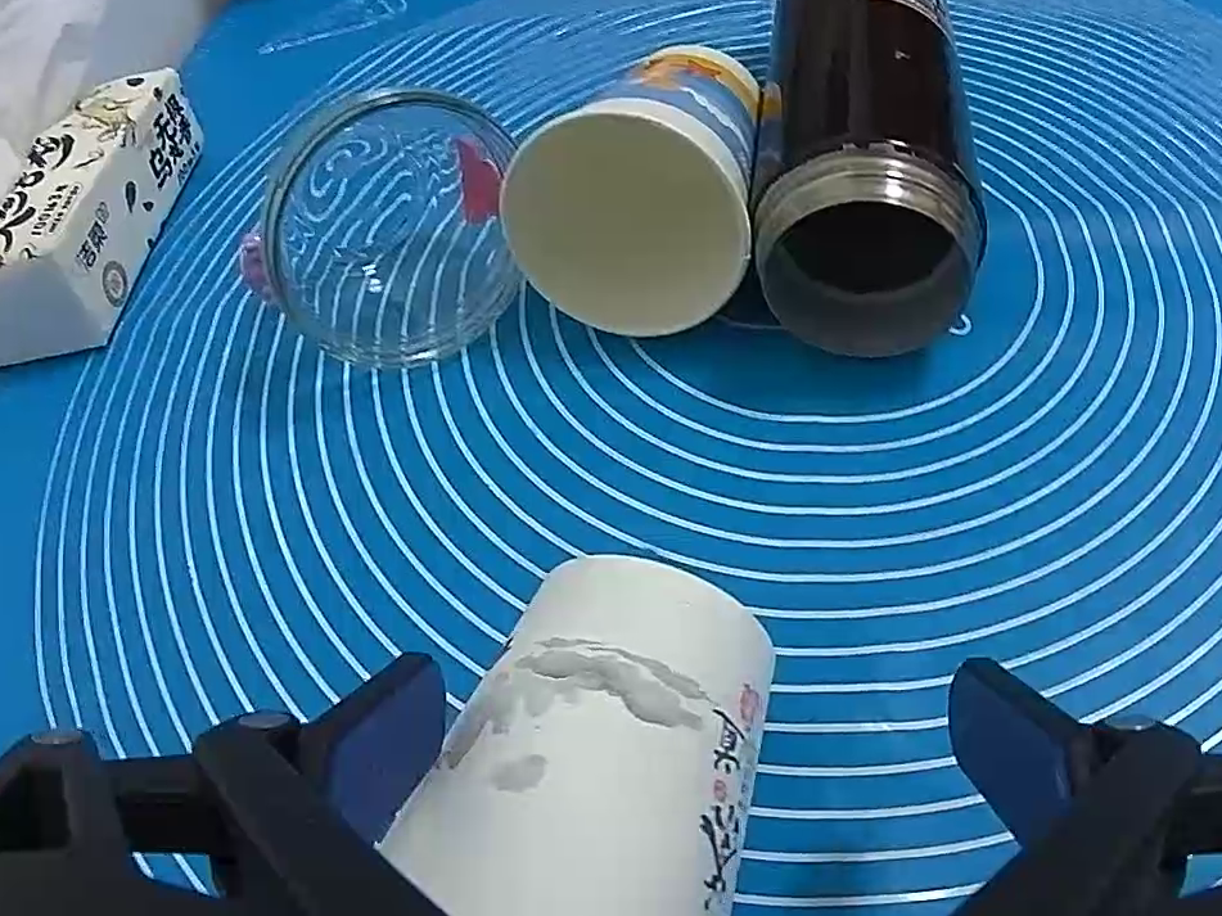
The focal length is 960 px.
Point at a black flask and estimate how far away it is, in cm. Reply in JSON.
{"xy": [867, 118], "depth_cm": 24.5}
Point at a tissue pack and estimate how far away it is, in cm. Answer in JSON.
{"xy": [58, 221], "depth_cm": 28.8}
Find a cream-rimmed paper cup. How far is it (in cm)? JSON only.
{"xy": [636, 208], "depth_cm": 25.5}
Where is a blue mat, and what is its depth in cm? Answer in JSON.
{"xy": [1214, 440], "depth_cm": 24.3}
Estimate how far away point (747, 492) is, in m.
0.25
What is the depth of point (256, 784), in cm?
8.1
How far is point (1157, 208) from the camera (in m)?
0.30
